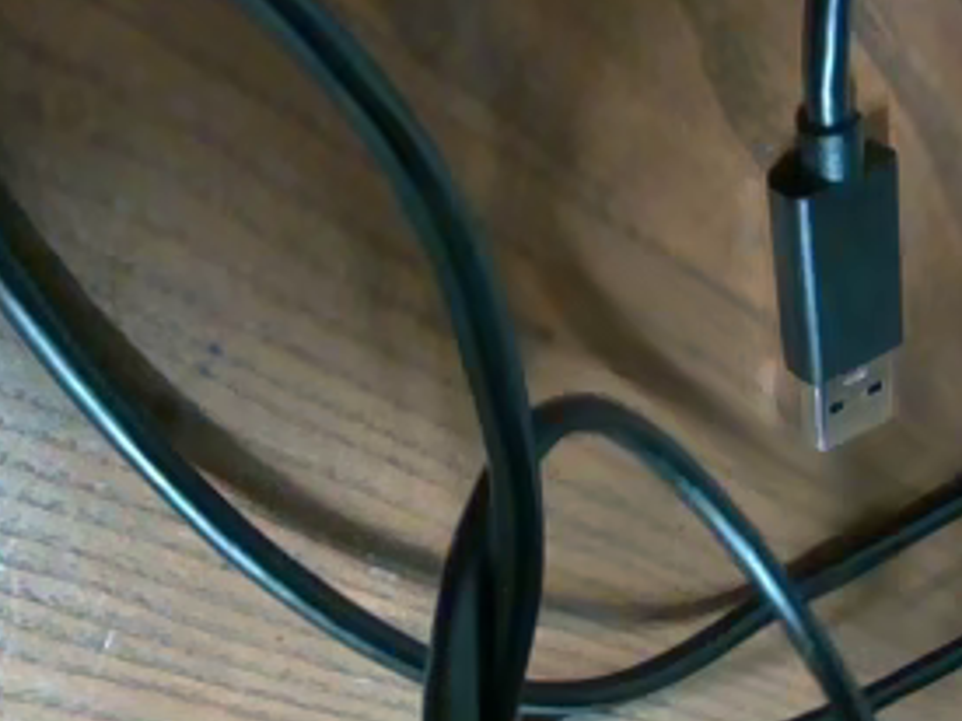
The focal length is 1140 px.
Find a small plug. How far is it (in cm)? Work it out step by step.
Pixel: (837, 197)
Opposite edges: (776, 290), (898, 280)
Apparent size = sqrt((898 - 776)^2 + (290 - 280)^2) = 122 px
Real size ≈ 1.5 cm
Depth = focal length * real size / apparent size = 1140 * 1.5 / 122 = 14.0 cm
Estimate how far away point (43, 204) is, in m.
0.10
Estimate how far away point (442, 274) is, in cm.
11.6
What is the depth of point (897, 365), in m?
0.16
